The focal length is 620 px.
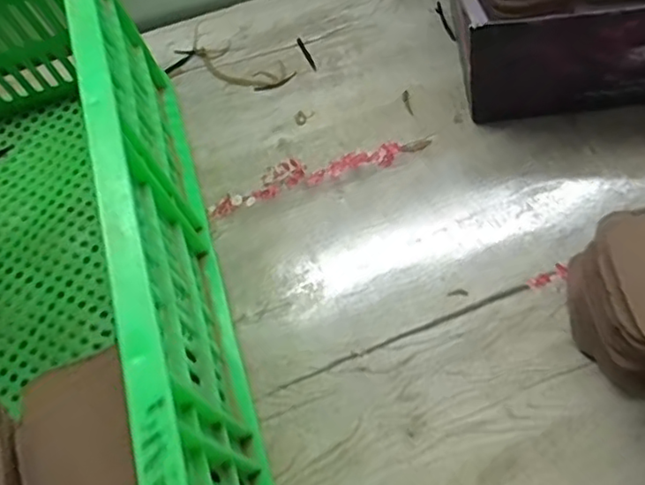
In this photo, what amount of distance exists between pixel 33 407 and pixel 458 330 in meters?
0.271

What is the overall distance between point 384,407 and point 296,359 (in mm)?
73

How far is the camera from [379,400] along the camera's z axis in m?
0.447

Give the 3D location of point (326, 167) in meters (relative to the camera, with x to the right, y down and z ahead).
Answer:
(0.004, -0.065, 0.540)

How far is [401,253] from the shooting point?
0.490m

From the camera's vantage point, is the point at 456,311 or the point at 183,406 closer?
the point at 183,406

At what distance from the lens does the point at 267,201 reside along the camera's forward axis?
21.15 inches

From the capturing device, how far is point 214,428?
0.385 metres

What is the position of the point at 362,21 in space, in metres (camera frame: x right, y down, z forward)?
(0.039, -0.218, 0.599)

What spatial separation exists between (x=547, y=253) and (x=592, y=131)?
0.395 ft

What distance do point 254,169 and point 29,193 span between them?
0.198 metres

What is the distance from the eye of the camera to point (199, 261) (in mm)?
504

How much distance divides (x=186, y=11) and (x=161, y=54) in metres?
0.232

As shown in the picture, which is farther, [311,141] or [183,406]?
[311,141]

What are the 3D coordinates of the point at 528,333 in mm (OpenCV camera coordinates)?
(149, 66, 445)

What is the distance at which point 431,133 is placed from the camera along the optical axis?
53.4cm

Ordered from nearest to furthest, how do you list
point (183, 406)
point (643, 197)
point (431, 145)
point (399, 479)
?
1. point (183, 406)
2. point (399, 479)
3. point (643, 197)
4. point (431, 145)

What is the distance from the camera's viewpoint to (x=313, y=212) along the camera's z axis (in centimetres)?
52.2

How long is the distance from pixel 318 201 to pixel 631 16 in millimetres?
280

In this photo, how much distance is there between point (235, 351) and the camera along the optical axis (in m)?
0.476

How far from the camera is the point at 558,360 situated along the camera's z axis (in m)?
0.431

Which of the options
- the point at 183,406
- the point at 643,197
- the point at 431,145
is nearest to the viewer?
the point at 183,406

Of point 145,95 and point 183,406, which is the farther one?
point 145,95
